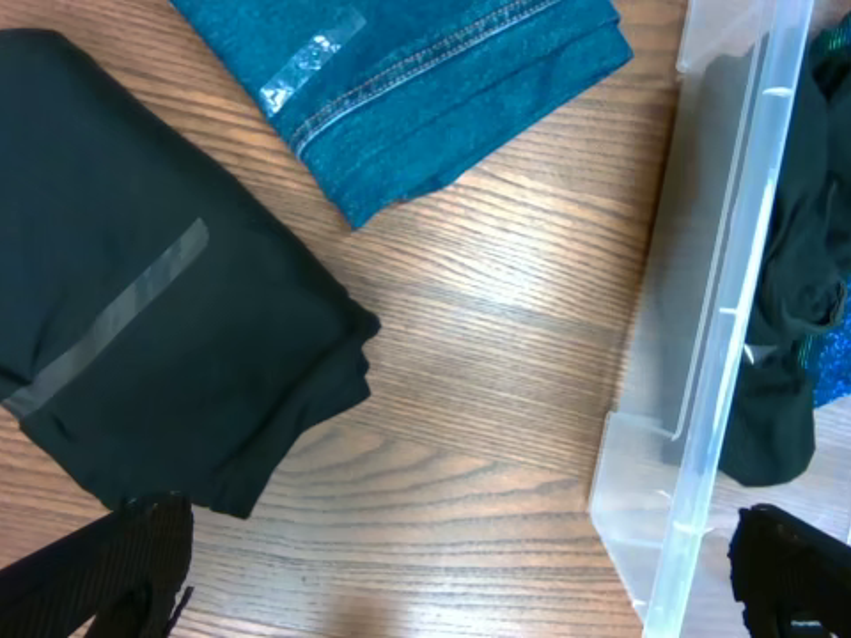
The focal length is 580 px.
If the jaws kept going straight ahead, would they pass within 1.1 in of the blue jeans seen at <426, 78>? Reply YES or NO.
NO
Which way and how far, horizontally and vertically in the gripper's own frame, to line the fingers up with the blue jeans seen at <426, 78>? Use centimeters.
left: 2.0, up: 5.5
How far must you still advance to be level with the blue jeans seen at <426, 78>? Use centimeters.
23.3
